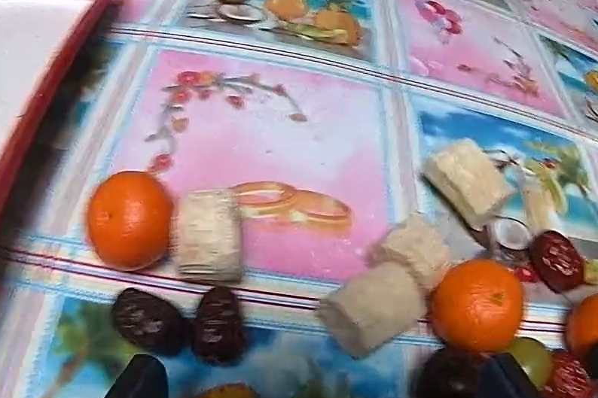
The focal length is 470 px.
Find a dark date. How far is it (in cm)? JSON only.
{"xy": [221, 340], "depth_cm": 14.1}
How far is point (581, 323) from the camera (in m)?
0.178
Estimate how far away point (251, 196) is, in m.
0.192
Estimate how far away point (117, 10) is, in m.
0.246
